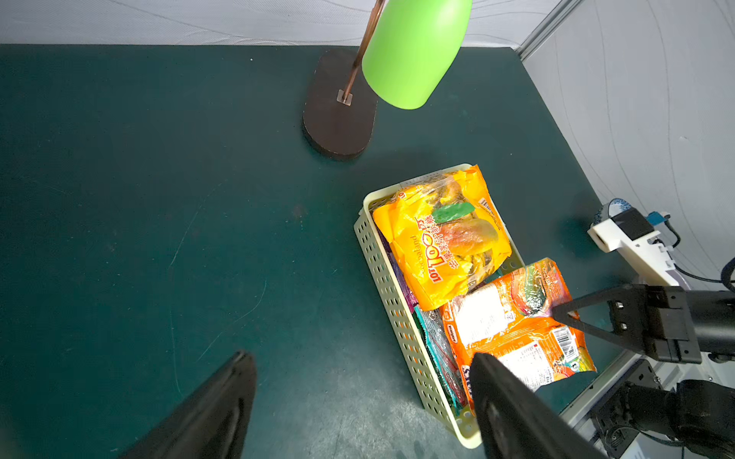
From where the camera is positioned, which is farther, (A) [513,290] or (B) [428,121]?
(B) [428,121]

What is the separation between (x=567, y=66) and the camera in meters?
0.649

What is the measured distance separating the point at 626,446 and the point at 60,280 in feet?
2.708

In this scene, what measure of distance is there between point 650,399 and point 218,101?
0.826m

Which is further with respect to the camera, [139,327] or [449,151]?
[449,151]

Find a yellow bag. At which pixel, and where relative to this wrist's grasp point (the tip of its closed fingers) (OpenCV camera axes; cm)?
(441, 238), offset (9.6, -3.2, 21.9)

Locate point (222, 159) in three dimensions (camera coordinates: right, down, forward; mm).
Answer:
(-200, -84, 366)

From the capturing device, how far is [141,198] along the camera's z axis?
0.320 metres

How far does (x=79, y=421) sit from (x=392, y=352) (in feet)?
1.101

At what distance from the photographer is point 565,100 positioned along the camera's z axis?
2.201 feet

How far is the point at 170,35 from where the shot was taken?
389 millimetres

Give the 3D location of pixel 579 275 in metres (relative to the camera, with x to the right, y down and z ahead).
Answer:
(0.446, 0.102, 0.528)

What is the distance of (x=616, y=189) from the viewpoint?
63.4 cm

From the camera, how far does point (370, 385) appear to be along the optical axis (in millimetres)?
341

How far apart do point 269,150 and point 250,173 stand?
4.5cm

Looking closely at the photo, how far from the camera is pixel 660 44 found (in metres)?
0.518

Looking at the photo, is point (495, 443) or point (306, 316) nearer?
point (495, 443)

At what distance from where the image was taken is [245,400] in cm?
9.0

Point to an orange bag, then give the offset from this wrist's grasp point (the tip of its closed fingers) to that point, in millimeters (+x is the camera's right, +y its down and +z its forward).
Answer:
[513,329], offset (181, 71, 215)
